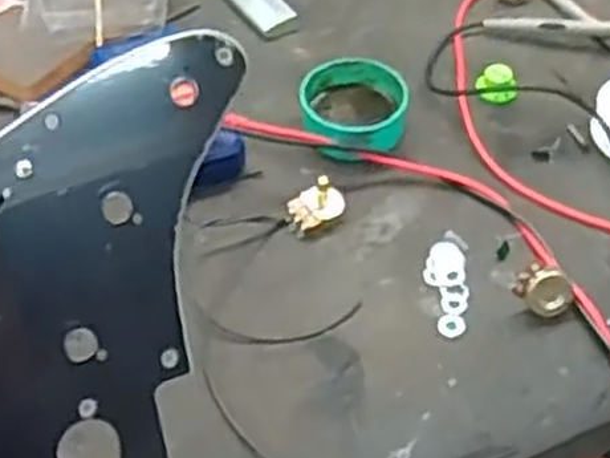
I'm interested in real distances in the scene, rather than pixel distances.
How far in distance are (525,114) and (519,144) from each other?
0.023 m

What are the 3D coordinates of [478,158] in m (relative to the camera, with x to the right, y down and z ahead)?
(0.099, -0.040, 0.564)

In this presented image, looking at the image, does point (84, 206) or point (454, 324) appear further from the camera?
point (454, 324)

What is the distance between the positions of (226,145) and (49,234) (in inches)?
9.89

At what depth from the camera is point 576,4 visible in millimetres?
651

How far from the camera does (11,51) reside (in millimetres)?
606

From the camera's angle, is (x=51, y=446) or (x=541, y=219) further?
(x=541, y=219)

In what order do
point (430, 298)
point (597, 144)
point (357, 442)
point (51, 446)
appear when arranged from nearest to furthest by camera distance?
point (51, 446)
point (357, 442)
point (430, 298)
point (597, 144)

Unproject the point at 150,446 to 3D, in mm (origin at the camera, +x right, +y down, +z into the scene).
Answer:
(-48, 68, 320)

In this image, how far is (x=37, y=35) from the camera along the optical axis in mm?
606

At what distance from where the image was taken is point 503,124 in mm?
583

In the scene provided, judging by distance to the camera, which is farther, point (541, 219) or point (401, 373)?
point (541, 219)

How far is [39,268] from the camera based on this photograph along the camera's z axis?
30.4cm

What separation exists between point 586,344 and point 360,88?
201 mm

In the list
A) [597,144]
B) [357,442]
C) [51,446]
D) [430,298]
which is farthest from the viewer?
[597,144]

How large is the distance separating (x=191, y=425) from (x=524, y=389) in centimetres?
15.6

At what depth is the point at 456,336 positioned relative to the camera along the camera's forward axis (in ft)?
1.606

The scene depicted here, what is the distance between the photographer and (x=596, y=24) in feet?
2.039

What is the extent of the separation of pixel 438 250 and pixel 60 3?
1.005ft

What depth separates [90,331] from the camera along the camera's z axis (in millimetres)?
310

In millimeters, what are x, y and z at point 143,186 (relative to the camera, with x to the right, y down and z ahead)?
(-51, -14, 317)

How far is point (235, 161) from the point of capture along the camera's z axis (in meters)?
0.551

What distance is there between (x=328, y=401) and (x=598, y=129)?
237 millimetres
